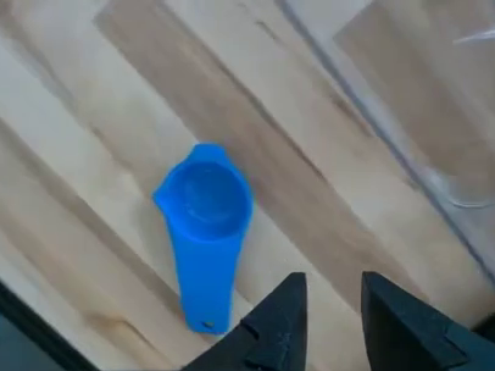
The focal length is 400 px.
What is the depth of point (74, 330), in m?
0.293
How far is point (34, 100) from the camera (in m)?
0.247
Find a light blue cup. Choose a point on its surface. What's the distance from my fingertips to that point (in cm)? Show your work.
Where the fingertips would meet: pixel (338, 288), depth ≈ 10.9 cm
Light blue cup: pixel (201, 197), depth ≈ 24.1 cm
Ahead = object depth − fingertip depth = 24.1 − 10.9 = 13.2 cm
Right of the fingertips ≈ -7.0 cm
Down from the fingertips ≈ -3.3 cm
Straight-line distance = √(ahead² + right² + down²) = √(13.2² + (-7.0)² + (-3.3)²) = 15.3 cm
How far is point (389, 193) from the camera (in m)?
0.248
